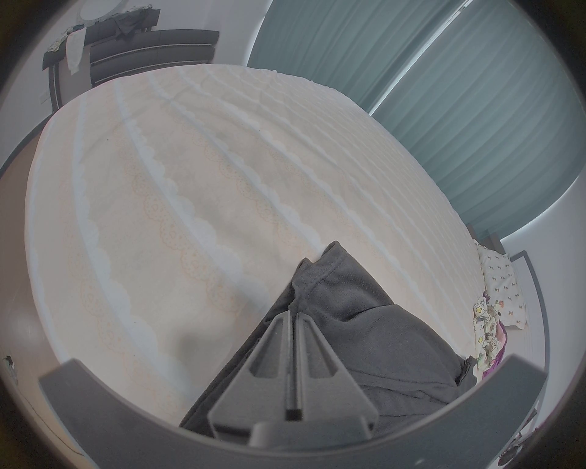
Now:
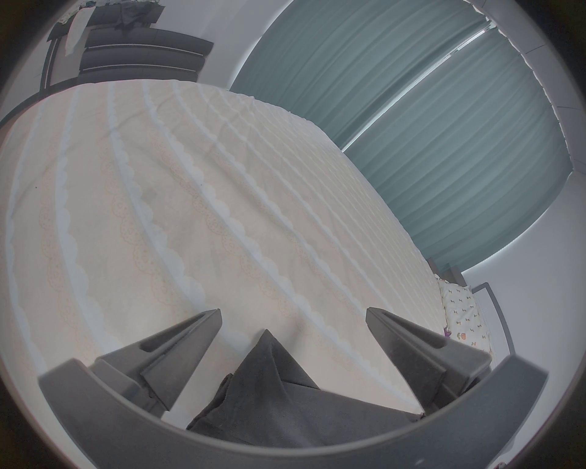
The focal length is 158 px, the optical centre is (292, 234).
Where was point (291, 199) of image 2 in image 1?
[331, 145]
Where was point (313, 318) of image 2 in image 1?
[365, 231]
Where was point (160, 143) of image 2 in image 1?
[216, 105]
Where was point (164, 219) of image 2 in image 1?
[238, 149]
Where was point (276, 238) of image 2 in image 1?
[326, 168]
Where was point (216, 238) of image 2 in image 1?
[280, 163]
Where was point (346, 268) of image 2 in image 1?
[387, 202]
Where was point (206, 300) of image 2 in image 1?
[280, 200]
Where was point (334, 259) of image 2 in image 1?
[375, 192]
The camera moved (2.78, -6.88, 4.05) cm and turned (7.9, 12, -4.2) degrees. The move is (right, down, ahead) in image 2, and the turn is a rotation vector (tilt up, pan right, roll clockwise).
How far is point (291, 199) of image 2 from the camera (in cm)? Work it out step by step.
Match in image 1: (331, 145)
Lens distortion: too large to triangulate
Estimated depth ≈ 27.1 cm
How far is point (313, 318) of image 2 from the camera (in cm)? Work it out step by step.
Match in image 1: (365, 231)
Lens distortion: too large to triangulate
Estimated depth ≈ 17.0 cm
